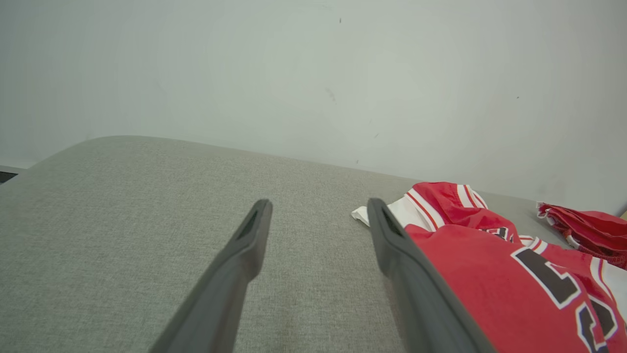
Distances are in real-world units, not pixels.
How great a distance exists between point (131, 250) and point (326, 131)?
0.55 m

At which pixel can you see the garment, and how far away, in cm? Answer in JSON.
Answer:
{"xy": [490, 264], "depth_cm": 17.1}

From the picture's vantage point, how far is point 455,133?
71.9 centimetres

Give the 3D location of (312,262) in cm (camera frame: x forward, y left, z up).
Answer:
(21.7, -0.1, -8.2)

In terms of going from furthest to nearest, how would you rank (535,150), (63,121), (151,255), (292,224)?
(535,150) → (63,121) → (292,224) → (151,255)

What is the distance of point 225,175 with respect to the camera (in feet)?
1.04

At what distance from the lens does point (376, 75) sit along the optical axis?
0.61m

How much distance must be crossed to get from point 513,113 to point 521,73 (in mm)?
117

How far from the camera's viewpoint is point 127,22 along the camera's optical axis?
0.51m

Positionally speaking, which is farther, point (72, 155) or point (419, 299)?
point (72, 155)

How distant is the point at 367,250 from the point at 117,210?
0.25m

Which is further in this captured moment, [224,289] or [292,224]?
[292,224]

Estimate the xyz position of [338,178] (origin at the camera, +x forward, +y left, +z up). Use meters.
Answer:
(0.382, -0.043, -0.014)

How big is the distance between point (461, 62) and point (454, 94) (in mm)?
82

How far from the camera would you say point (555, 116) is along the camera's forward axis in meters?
0.72

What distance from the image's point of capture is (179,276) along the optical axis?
0.18 metres

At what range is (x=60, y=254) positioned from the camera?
180 mm

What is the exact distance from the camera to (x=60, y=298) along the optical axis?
0.499 feet
